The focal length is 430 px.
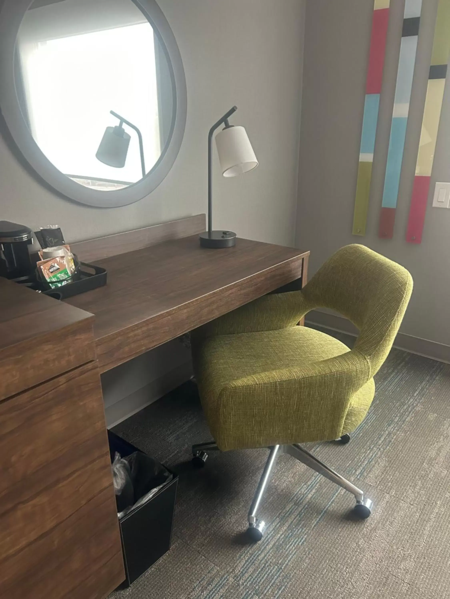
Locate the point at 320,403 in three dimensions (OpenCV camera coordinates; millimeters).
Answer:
(261, 286, 1178)

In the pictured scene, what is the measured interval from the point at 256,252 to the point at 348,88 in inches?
46.4

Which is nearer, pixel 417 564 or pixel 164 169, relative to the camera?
pixel 417 564

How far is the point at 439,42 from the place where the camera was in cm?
190

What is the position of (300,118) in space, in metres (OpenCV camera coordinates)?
(0.43, -1.02, 2.42)

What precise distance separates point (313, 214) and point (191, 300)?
1.56 metres

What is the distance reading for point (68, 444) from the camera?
0.92m

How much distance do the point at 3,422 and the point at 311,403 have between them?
75cm

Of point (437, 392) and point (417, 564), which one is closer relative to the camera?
point (417, 564)

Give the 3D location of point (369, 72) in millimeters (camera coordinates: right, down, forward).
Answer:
(716, -1124, 2127)

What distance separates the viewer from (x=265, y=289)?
1.51 metres

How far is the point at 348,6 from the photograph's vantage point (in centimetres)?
212

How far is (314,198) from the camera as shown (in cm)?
252

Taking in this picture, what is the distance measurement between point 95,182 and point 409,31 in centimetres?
160

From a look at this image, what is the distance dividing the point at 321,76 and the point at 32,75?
1589mm

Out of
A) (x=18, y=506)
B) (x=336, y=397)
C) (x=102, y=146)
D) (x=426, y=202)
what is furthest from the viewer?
(x=426, y=202)

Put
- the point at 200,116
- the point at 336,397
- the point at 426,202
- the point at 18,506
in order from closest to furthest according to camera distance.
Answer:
the point at 18,506 < the point at 336,397 < the point at 200,116 < the point at 426,202

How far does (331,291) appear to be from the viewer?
5.18ft

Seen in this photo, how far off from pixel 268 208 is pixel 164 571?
175 centimetres

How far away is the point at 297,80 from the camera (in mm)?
2322

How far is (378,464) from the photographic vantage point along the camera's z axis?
64.6 inches

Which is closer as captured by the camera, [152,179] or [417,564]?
[417,564]

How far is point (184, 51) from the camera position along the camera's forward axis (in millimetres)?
1669
